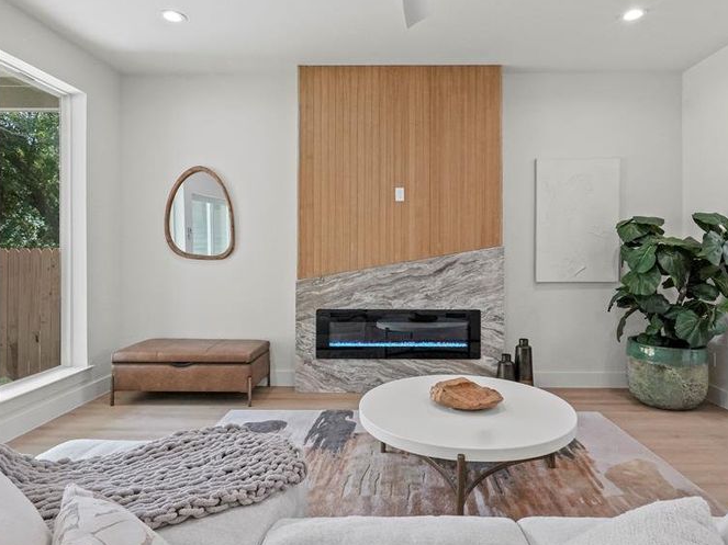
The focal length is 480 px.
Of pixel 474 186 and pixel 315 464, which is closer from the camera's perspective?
pixel 315 464

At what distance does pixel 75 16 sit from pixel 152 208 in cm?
164

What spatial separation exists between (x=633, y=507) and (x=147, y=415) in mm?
3197

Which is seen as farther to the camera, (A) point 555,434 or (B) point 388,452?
(B) point 388,452

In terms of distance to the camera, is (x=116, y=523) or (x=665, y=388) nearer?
(x=116, y=523)

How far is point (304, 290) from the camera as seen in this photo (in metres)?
4.21

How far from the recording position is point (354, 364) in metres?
4.17

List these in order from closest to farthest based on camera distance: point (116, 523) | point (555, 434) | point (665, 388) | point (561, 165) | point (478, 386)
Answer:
point (116, 523), point (555, 434), point (478, 386), point (665, 388), point (561, 165)

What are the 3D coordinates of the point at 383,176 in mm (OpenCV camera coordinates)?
(178, -832, 4130)

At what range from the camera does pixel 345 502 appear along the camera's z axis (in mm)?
2298

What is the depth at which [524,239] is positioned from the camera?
14.0 feet

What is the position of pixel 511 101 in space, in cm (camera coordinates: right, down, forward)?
(133, -155, 425)

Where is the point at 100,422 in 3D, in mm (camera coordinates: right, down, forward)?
(-1833, 1047, 3564)

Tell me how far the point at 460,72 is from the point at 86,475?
3792 millimetres

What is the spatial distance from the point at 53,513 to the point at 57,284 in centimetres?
324

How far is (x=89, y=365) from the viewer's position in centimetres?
414

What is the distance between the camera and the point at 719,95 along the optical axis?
3626 mm

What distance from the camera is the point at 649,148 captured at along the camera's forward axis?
13.6ft

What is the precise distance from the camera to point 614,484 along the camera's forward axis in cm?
239

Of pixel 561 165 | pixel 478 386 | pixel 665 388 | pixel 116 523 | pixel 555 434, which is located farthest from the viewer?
pixel 561 165

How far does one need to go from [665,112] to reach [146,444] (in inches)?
184

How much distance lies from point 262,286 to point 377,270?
1.08m

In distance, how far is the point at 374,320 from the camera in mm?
4196
